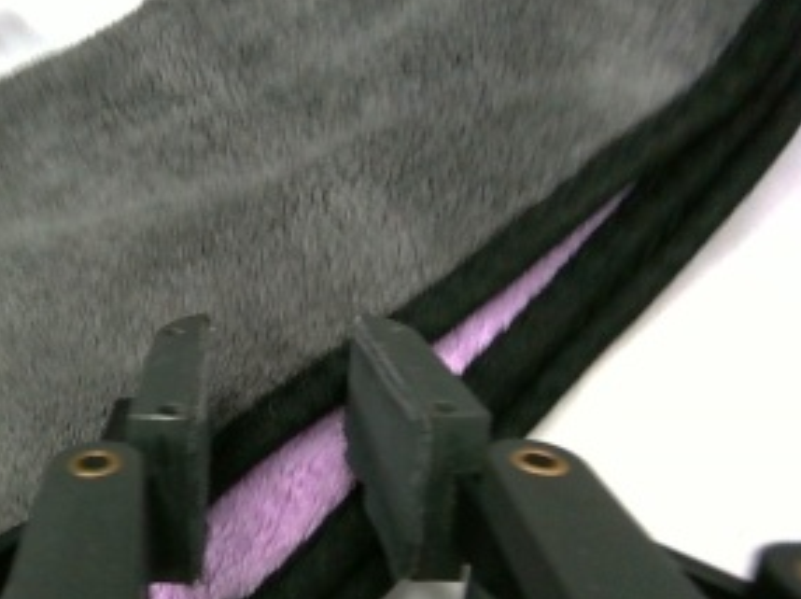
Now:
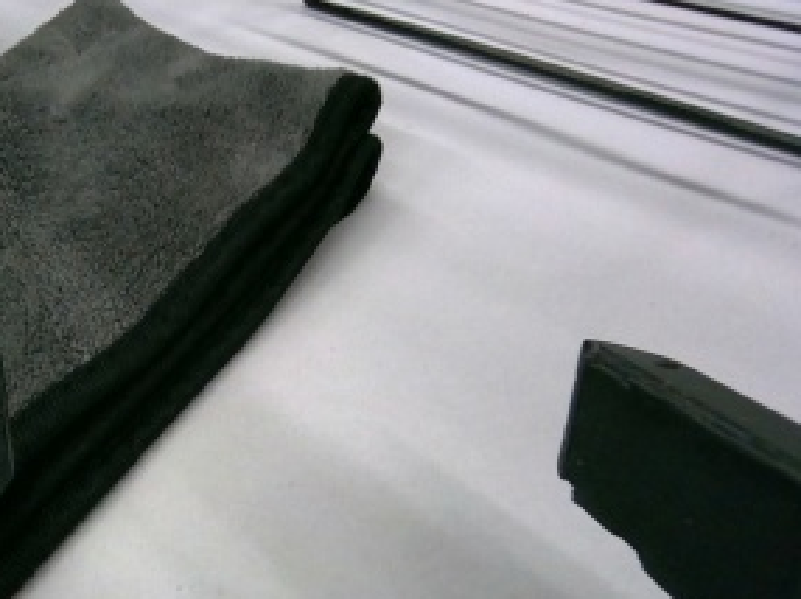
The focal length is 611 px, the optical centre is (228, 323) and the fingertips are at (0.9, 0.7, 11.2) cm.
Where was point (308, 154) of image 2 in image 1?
[725, 70]
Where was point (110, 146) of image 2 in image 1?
[402, 28]
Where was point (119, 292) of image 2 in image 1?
[422, 232]
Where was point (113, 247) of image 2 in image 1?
[418, 172]
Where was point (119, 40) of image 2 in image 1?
out of view
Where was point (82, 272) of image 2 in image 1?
[372, 201]
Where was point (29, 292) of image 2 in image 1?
[302, 221]
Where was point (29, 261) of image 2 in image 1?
[307, 183]
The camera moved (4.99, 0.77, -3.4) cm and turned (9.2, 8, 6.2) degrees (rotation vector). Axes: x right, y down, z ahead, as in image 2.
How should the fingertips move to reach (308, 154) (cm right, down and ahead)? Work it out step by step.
In image 1: (725, 70)
Lens distortion: small
With the camera's turn undone = (725, 70) rotated by (-9.2, -8, -6.2) degrees = (556, 156)
Shift in x = 556 - 308 = 248 px
Pixels from centre = 556 - 228 = 328 px
Depth = (focal length * move right - pixels from centre * move ahead) / shift = (611 * 4.99 - 328 * (-3.4)) / 248 = (3048.89 - (-1115.2)) / 248 = 4164.09 / 248 = 16.8 cm
Right of the camera = (x - centre x) * depth / focal length = (308 - 228) * 16.8 / 611 = 2.2 cm
Down from the camera = (y - centre y) * depth / focal length = (154 - 323) * 16.8 / 611 = -4.6 cm
Offset = (right, down, depth) - fingertips = (2.2, -4.6, 16.8) - (0.9, 0.7, 11.2) = (1.3, -5.3, 5.6) cm
Between the fingers? no
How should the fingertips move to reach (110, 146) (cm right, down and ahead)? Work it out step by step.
In image 1: (402, 28)
Lens distortion: small
With the camera's turn undone = (402, 28) rotated by (-9.2, -8, -6.2) degrees = (280, 136)
Shift in x = 280 - 110 = 170 px
Pixels from centre = 280 - 228 = 52 px
Depth = (focal length * move right - pixels from centre * move ahead) / shift = (611 * 4.99 - 52 * (-3.4)) / 170 = (3048.89 - (-176.8)) / 170 = 3225.69 / 170 = 19.0 cm
Right of the camera = (x - centre x) * depth / focal length = (110 - 228) * 19.0 / 611 = -3.7 cm
Down from the camera = (y - centre y) * depth / focal length = (146 - 323) * 19.0 / 611 = -5.5 cm
Offset = (right, down, depth) - fingertips = (-3.7, -5.5, 19.0) - (0.9, 0.7, 11.2) = (-4.6, -6.2, 7.8) cm
Between the fingers? no
